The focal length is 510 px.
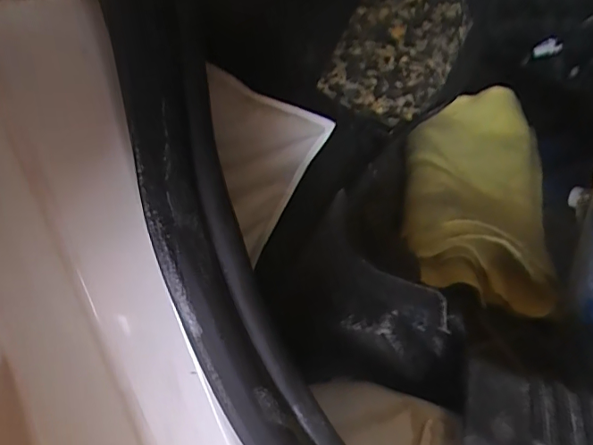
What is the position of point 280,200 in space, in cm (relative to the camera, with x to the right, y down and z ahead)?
(-1.1, -1.6, 36.7)

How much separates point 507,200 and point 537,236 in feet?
0.133

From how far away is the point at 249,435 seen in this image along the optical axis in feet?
0.564

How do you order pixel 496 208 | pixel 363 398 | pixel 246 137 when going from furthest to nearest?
pixel 496 208 → pixel 246 137 → pixel 363 398

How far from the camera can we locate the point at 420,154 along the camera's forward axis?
0.487 meters

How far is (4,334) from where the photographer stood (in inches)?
6.96

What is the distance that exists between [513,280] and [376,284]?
205 mm

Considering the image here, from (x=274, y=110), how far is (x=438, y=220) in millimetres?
143

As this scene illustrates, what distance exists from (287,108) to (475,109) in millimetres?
300

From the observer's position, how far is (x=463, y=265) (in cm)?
37.6

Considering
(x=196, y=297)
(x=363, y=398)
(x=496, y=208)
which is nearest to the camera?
(x=196, y=297)

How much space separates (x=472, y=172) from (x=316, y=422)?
1.221 ft

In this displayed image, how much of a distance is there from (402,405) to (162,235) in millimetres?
154

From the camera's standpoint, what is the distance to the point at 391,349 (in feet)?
0.795

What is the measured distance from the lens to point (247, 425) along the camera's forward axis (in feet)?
0.566

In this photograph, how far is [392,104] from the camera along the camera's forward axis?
1.155ft

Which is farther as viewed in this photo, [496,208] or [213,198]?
[496,208]

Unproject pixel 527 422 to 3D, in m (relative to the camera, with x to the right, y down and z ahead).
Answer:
(0.089, 0.077, 0.199)

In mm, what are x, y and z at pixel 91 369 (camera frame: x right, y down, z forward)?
(-77, 55, 193)

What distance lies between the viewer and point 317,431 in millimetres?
183

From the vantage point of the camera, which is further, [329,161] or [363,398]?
[329,161]

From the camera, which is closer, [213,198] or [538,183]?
[213,198]

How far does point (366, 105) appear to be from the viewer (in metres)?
0.352
